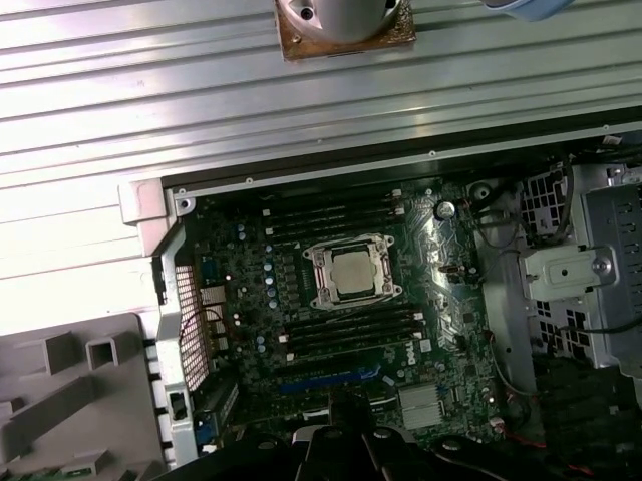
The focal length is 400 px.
A string stretched from the point at (109, 48) to the point at (582, 353) would measure 610mm.
In camera coordinates, the point at (225, 290) has a depth of 419mm.
The point at (394, 441) lies at a distance from the point at (33, 427) of about 378mm.
The direct distance between the point at (225, 290) and the point at (128, 266) works out to 130mm.
Along the optical axis, the point at (128, 266) lies beyond the point at (582, 353) by 71mm.
